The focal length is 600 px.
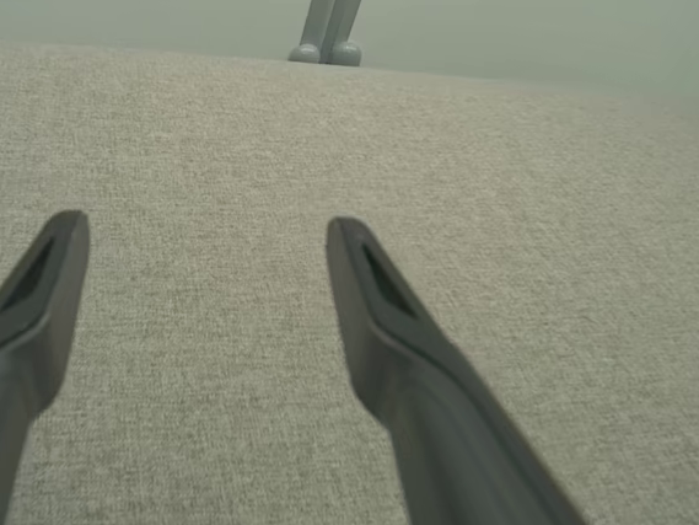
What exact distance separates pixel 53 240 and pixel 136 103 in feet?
0.76

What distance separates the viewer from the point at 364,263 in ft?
0.31

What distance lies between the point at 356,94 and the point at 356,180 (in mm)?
108

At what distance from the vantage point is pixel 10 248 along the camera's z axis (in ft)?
0.66

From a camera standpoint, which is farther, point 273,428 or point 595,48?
point 595,48

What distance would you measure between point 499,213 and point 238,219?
0.13m

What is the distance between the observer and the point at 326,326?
22.5cm

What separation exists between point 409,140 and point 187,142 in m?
0.13

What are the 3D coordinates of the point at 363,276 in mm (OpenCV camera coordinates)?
(2, 2, 92)

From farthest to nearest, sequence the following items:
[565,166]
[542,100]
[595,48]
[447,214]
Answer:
[595,48] → [542,100] → [565,166] → [447,214]

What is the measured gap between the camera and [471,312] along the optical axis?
254mm

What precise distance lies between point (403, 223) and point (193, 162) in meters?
0.10

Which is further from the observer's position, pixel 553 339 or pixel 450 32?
pixel 450 32

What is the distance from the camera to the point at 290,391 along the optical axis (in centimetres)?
20.1

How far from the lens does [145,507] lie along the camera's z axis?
16.1 cm

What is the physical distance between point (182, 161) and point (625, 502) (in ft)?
0.67

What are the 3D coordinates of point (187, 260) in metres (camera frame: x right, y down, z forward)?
(-0.061, 0.000, 0.224)

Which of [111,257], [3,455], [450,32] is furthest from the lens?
[450,32]

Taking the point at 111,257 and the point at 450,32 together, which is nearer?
the point at 111,257

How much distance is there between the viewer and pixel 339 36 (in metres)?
0.74

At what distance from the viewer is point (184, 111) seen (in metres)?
0.30

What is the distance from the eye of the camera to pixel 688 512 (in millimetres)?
224

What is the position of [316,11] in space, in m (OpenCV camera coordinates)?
(-0.036, -0.296, 0.699)
